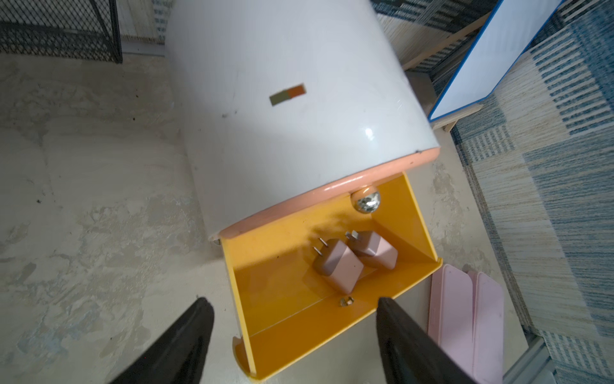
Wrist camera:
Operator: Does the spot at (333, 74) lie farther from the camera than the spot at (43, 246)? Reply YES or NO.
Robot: NO
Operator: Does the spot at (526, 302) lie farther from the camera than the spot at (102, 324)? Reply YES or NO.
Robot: YES
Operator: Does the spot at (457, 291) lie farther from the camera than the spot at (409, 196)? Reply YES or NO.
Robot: YES
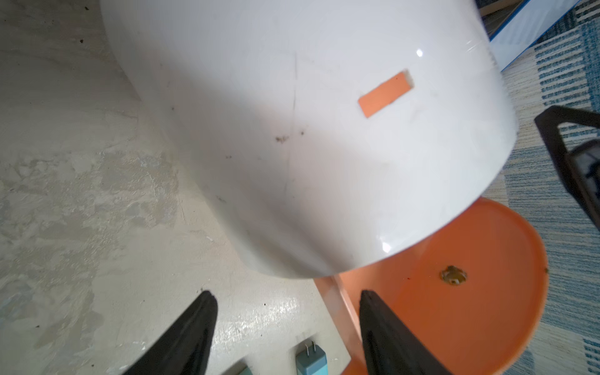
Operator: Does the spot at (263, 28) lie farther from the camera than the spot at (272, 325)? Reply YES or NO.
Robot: NO
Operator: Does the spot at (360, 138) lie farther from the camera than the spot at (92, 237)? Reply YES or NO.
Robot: NO
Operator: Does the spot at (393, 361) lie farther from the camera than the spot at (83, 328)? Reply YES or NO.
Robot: NO
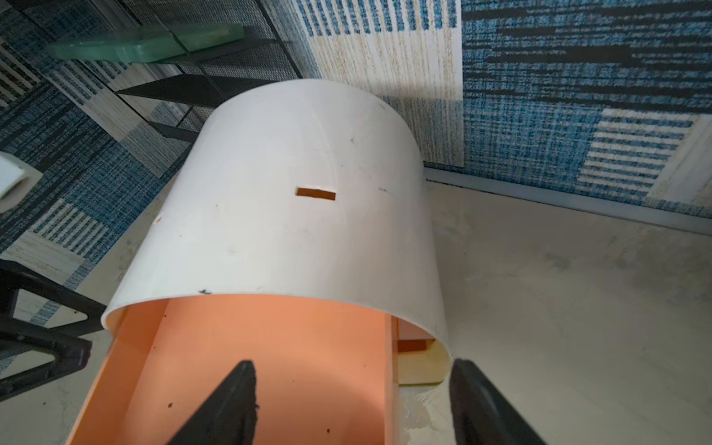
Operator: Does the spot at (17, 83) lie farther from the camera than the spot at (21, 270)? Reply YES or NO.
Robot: YES
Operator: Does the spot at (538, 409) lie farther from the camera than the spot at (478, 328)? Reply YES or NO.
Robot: NO
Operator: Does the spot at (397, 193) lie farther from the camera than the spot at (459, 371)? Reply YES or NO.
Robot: YES
